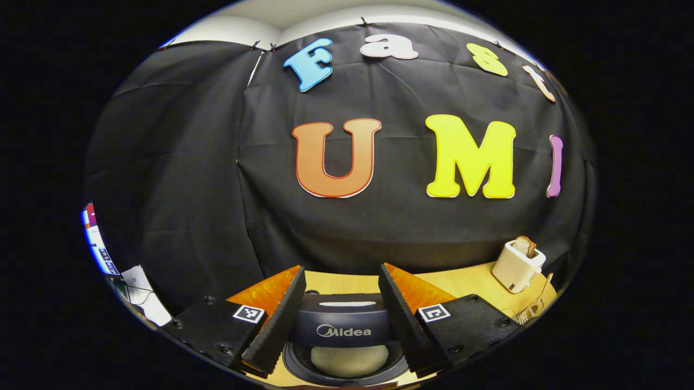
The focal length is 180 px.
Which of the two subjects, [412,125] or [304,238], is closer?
[412,125]

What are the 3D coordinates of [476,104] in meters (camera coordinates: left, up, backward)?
(-0.425, 0.341, -0.358)

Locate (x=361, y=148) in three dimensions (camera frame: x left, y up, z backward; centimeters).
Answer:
(-4.9, 17.7, -53.9)

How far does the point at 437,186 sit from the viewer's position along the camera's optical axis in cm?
48.1

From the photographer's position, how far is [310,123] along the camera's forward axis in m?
0.573

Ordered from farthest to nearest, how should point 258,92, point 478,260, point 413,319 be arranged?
point 258,92 > point 478,260 > point 413,319

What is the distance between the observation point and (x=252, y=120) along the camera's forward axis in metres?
0.602

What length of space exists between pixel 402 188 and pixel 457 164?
0.662ft

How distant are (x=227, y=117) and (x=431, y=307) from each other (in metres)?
0.887

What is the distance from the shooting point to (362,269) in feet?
2.033

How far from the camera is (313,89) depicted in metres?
0.551

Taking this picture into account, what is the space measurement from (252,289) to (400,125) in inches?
22.35

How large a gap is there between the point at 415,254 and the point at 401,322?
1.801 ft

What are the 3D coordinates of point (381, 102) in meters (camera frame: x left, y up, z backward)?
(-0.119, 0.361, -0.492)

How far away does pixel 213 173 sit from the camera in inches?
21.41

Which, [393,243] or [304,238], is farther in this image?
[304,238]

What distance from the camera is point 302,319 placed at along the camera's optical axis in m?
0.095

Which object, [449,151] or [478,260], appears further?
[478,260]

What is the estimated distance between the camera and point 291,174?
1.977 feet

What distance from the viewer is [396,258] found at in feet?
1.869

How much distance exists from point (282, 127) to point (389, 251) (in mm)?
670

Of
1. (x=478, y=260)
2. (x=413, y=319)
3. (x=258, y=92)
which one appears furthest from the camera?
(x=258, y=92)

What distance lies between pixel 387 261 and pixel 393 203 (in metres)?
0.258
